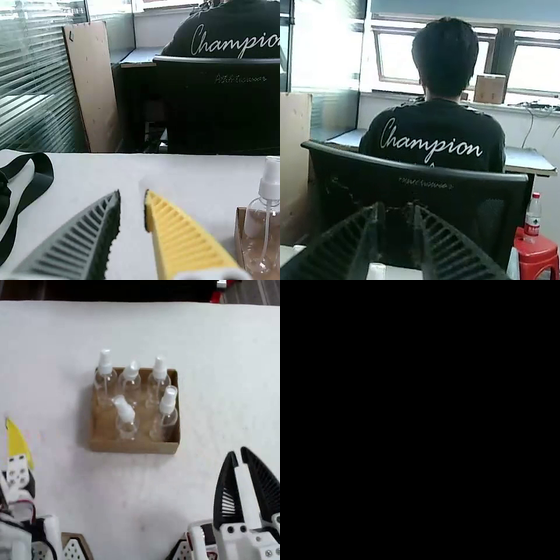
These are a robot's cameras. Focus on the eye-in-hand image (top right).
> What distance separates the red stool at 535,254 from the point at 416,134, in m? Round it.
About 0.9 m
> Please give distance of the point at 480,105 from the point at 445,84. In m, please. Round it.
About 1.2 m
> How far does the camera sit from the red stool at 535,254, in m? Round it.
About 1.5 m
> 0.9 m — is the point at 376,169 closer than that to the camera? Return a boolean.
True
> Is the point at 445,84 nearer the camera than the point at 402,2, or is it the reverse?
The point at 445,84
> Let me know the depth of the point at 478,84. In m, please. Round it.
About 2.2 m
> distance from camera to the point at 406,7, in m? Round it.
About 2.3 m
